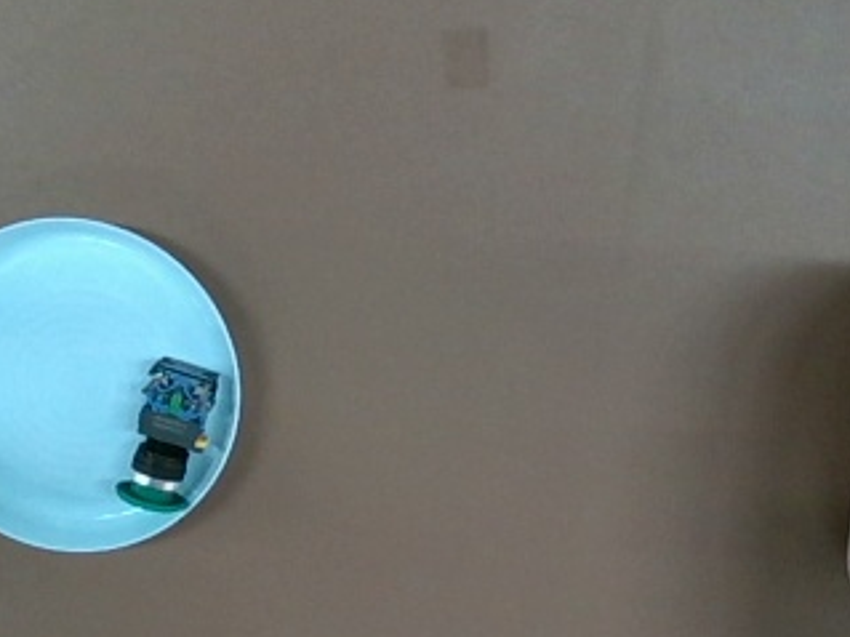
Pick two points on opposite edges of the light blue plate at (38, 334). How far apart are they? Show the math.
Real span ≈ 18.3 cm
Opposite edges: (70, 219), (70, 550)
Span in the image = 550 - 219 = 331 px
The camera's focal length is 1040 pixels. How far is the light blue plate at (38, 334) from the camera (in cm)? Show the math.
Depth = focal length × real span / span in the image = 1040 × 18.3 / 331 = 57.5 cm
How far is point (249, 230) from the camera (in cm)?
55.6
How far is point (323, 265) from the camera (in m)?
0.56
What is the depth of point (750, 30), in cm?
52.9
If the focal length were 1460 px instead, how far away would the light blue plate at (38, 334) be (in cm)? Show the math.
Depth = focal length × real span / span in the image = 1460 × 18.3 / 331 = 80.7 cm
